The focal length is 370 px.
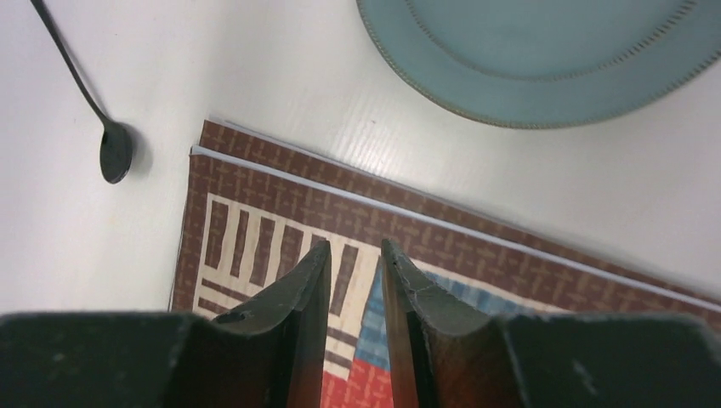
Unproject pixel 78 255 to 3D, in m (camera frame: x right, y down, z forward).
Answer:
(-0.257, 0.046, 0.334)

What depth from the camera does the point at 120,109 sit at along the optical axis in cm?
30.0

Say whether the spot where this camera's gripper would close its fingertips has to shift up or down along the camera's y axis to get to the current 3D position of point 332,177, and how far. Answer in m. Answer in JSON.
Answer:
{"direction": "up", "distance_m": 0.036}

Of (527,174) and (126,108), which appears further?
(126,108)

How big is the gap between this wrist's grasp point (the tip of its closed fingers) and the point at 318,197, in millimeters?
116

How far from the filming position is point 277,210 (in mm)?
270

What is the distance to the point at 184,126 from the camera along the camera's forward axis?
0.938 feet

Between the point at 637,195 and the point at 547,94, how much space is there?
79 mm

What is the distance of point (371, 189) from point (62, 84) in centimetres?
28.5

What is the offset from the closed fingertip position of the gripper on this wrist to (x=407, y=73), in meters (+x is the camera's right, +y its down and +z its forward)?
(0.031, -0.095, 0.068)

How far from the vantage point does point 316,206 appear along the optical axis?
26.1cm

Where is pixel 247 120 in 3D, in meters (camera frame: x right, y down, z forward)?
(-0.082, -0.063, 0.271)

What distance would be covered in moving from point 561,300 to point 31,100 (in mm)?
453

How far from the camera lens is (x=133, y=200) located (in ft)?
1.01

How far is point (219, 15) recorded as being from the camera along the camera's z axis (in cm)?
26.5

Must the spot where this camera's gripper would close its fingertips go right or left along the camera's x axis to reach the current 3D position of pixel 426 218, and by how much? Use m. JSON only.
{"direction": "right", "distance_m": 0.046}

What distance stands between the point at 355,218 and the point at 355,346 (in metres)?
0.10

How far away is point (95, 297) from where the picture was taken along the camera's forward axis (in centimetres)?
33.5

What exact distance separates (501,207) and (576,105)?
71mm

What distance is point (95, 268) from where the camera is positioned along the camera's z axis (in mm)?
330

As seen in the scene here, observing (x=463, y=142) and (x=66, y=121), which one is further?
(x=66, y=121)

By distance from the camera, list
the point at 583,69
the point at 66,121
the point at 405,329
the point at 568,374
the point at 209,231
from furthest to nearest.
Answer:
the point at 66,121
the point at 209,231
the point at 583,69
the point at 405,329
the point at 568,374

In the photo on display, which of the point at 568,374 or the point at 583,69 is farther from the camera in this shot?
the point at 583,69

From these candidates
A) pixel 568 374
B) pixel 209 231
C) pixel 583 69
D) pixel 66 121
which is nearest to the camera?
pixel 568 374

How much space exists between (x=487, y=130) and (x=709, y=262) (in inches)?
5.61

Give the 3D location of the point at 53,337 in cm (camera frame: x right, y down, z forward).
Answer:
(-2.8, 1.2, 3.3)

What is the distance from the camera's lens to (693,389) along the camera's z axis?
30mm
